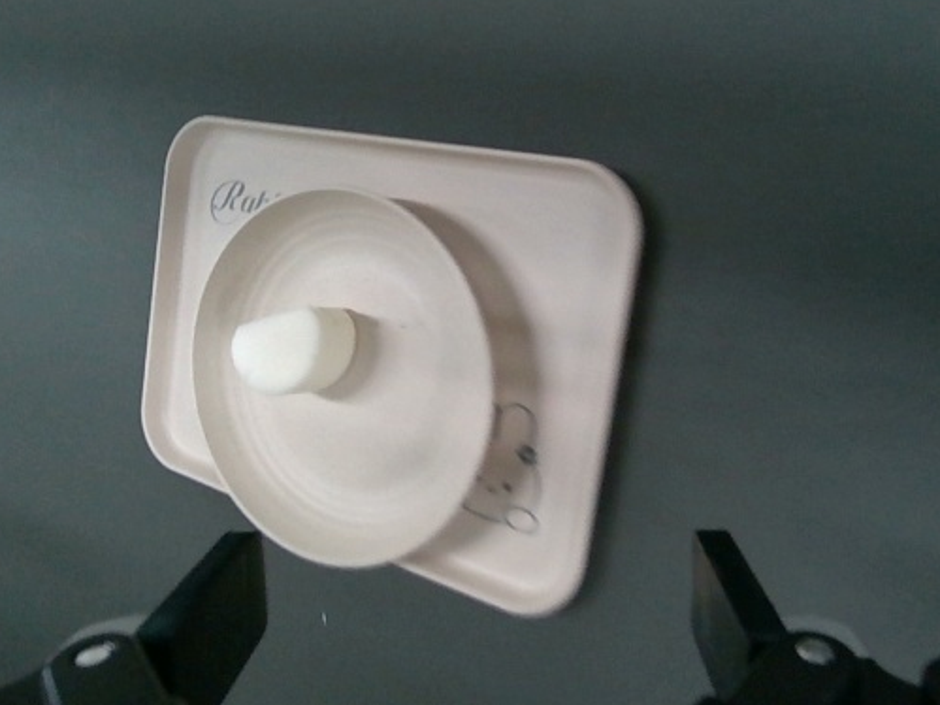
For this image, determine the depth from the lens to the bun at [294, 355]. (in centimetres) 36.8cm
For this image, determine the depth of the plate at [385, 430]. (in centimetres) 39.8cm
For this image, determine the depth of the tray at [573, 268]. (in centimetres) 34.8cm
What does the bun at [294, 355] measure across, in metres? 0.042m
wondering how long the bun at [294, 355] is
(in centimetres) 6.4cm
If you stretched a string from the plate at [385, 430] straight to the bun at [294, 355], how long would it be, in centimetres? 6.6cm
